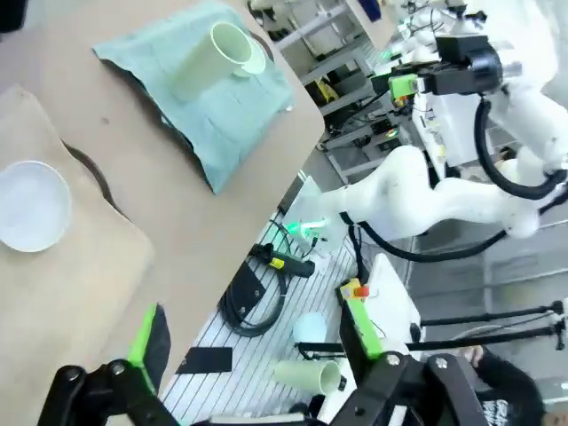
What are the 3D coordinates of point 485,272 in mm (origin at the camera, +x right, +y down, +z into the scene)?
(2439, 622, 3186)

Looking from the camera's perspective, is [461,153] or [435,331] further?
[435,331]

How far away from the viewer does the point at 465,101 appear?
2.01 m

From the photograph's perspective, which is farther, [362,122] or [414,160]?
[362,122]

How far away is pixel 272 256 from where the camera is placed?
820 mm

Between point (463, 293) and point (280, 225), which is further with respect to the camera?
point (463, 293)

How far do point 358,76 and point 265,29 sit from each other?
0.90 m

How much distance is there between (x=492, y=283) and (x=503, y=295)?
0.670 feet

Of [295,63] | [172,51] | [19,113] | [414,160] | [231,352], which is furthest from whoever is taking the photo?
[295,63]

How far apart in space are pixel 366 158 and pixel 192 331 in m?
3.04

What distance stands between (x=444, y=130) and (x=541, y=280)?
2.17m

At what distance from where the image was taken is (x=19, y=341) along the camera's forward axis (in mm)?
297

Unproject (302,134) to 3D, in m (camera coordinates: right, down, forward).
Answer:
(0.067, -0.230, 0.847)

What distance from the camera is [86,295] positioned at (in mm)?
383

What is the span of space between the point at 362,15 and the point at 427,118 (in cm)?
93.5

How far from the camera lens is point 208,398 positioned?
0.64 meters

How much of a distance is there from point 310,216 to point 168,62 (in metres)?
0.58

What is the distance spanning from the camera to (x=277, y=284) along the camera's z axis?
2.856ft

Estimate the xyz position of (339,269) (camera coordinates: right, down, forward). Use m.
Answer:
(0.217, 0.173, 1.101)

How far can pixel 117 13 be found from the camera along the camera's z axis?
19.23 inches

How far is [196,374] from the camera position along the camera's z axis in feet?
2.06

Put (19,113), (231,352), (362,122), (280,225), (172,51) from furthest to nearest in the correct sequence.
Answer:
1. (362,122)
2. (280,225)
3. (231,352)
4. (172,51)
5. (19,113)

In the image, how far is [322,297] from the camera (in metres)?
1.00
